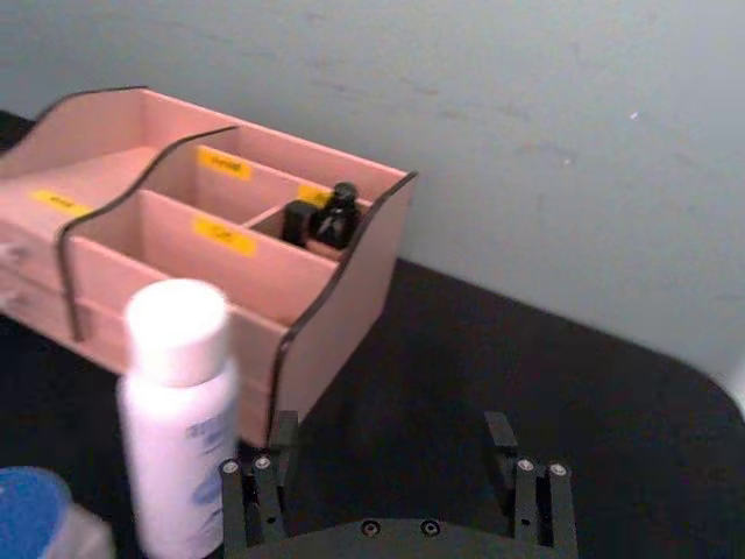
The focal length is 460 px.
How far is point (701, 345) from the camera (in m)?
0.454
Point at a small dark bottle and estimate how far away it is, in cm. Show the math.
Position in the image: (334, 224)
Opposite edges: (324, 242), (353, 185)
Span in pixels = √((353 - 324)² + (242 - 185)²) = 64 px
Real span ≈ 4.1 cm
Depth = focal length · real span / span in pixels = 460 · 4.1 / 64 = 29.5 cm
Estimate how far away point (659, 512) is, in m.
0.305
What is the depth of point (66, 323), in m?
0.319
